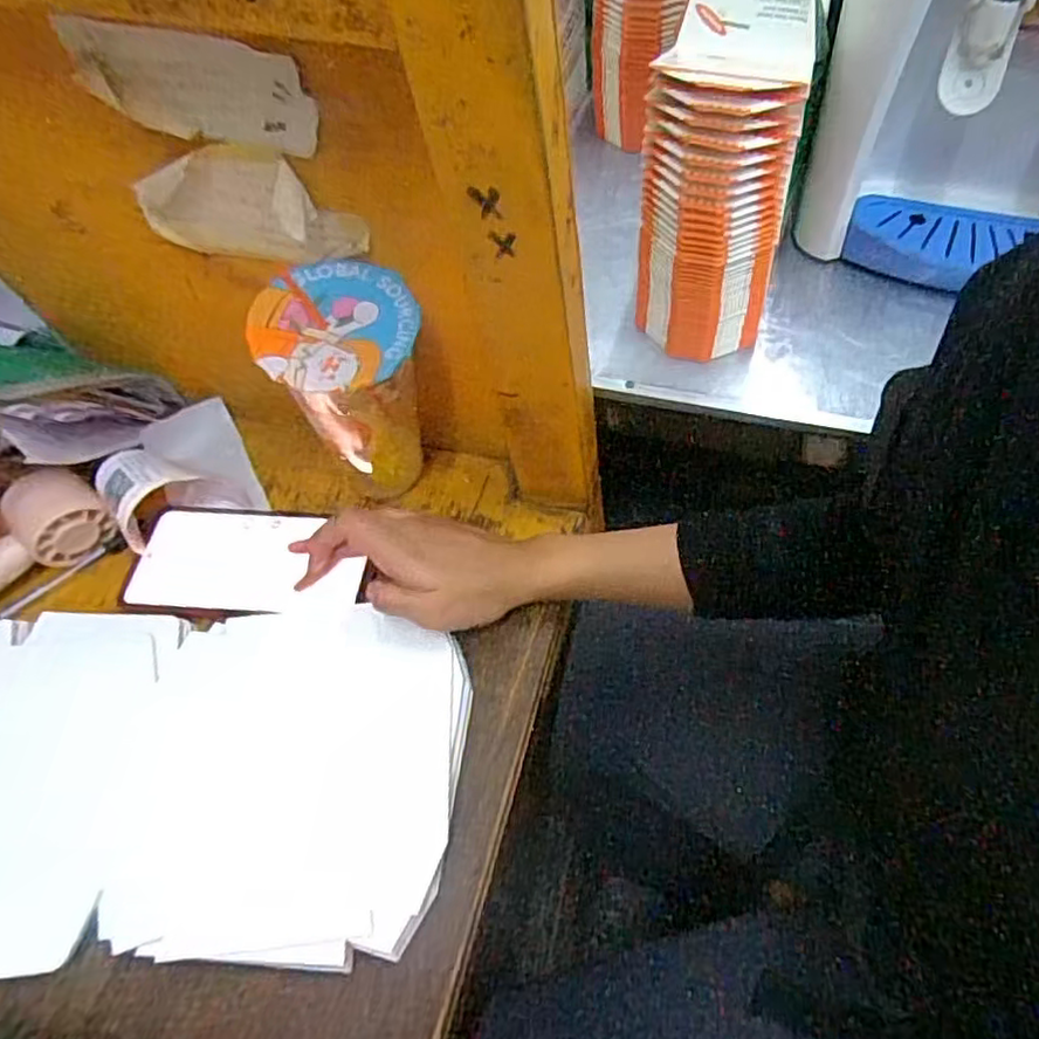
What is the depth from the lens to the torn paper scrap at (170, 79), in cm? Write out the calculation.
Edge pixels: (74, 69), (317, 107)
Physical size across the view ≈ 11.7 cm
Apparent size = √((317 - 74)² + (107 - 69)²) = 246 px
Focal length ≈ 740 px
Distance from the camera = focal length · physical size / apparent size = 740 · 11.7 / 246 = 35.2 cm
